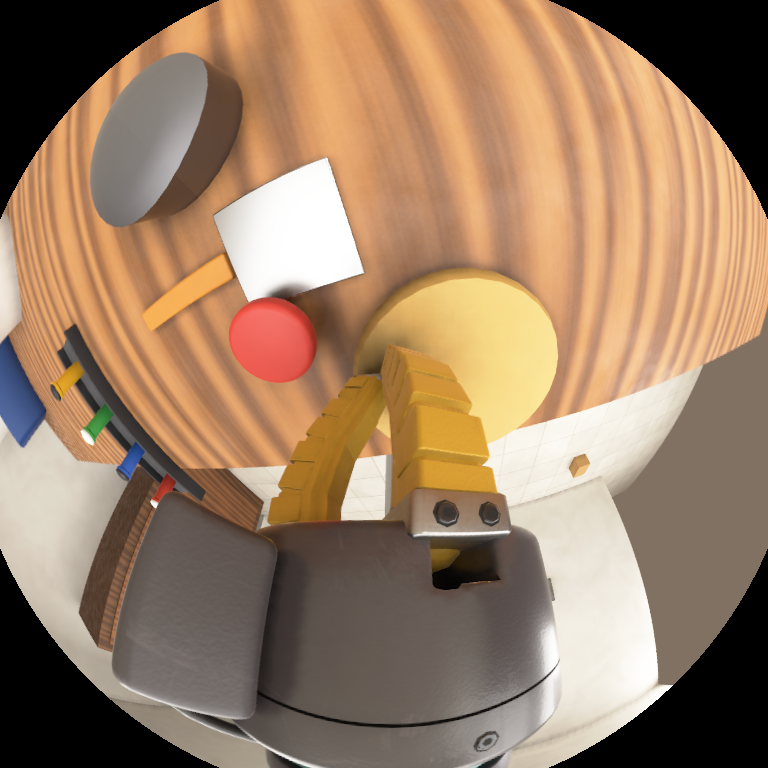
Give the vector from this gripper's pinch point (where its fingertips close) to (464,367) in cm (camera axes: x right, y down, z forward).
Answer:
(4.4, -0.9, 0.5)

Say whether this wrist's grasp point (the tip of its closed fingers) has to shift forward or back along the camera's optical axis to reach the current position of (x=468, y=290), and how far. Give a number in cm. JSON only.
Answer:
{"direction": "back", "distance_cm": 2.2}

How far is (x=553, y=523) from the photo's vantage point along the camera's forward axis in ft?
6.068

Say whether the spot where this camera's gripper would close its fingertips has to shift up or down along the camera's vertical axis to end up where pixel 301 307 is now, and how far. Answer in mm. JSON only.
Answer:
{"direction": "up", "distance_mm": 44}

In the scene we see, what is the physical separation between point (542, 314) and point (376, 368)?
105 millimetres

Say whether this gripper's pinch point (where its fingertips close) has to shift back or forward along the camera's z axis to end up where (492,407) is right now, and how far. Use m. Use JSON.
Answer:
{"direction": "forward", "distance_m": 0.025}

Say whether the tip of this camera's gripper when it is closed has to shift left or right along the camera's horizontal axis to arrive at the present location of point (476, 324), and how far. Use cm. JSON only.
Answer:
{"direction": "right", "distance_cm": 4.7}

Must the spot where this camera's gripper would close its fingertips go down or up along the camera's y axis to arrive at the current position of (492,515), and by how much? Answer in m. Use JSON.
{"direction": "down", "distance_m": 0.024}

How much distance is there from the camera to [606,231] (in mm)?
96

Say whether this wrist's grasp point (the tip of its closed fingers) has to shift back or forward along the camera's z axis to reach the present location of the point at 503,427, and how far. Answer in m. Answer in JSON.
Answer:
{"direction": "forward", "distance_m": 0.038}

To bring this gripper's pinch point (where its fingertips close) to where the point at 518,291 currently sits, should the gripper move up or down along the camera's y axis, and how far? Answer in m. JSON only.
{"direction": "up", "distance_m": 0.049}

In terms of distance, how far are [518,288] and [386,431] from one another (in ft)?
0.427

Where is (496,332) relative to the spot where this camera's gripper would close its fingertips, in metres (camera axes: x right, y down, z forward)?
(0.060, -0.028, -0.009)

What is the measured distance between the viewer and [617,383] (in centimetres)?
16.8

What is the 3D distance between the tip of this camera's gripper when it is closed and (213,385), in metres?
0.152

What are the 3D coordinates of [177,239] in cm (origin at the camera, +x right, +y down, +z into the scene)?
(-13.5, -9.4, 10.6)

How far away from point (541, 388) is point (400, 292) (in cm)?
12.0

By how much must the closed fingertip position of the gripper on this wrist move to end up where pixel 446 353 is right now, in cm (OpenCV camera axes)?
(3.2, -1.6, 0.0)

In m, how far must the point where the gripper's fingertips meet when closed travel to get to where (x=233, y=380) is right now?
0.127

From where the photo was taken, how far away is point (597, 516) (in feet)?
5.479
